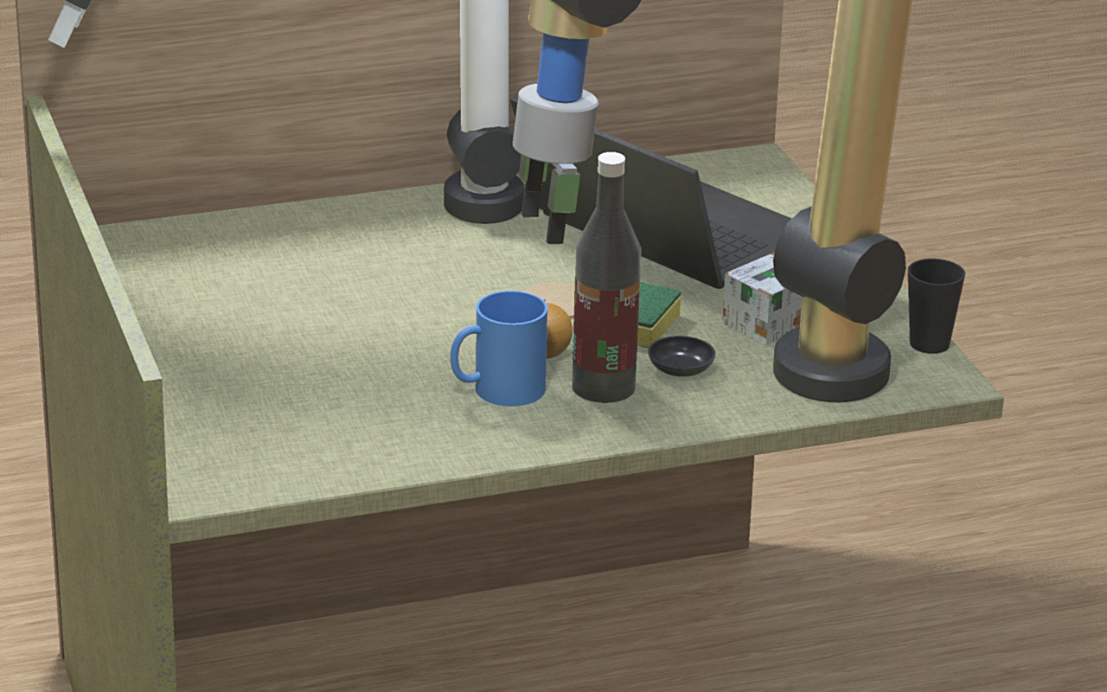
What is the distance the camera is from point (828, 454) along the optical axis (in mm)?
4837

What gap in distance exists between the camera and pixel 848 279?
3.511m

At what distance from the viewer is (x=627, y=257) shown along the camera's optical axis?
350.4cm

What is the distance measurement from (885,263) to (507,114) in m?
0.639

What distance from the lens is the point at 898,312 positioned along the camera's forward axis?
12.468ft

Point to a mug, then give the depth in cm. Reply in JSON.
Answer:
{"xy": [507, 349], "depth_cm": 353.9}

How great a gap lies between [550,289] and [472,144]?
0.784 ft

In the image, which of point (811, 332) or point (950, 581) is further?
point (950, 581)

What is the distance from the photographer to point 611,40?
161.63 inches

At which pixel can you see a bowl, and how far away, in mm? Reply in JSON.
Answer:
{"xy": [681, 355], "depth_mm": 3682}

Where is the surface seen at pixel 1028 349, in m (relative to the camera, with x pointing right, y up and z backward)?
(0.804, -0.005, -5.154)

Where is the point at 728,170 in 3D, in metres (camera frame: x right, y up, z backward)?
(0.238, 0.238, -4.145)

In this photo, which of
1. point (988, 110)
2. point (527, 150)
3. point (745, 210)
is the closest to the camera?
point (527, 150)

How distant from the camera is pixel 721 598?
447.3 centimetres

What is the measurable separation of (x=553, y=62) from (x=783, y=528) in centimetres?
167.7

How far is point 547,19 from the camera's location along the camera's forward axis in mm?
3072

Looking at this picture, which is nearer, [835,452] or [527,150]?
[527,150]

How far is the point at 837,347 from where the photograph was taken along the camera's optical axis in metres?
3.594

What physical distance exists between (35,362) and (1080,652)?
5.882 feet
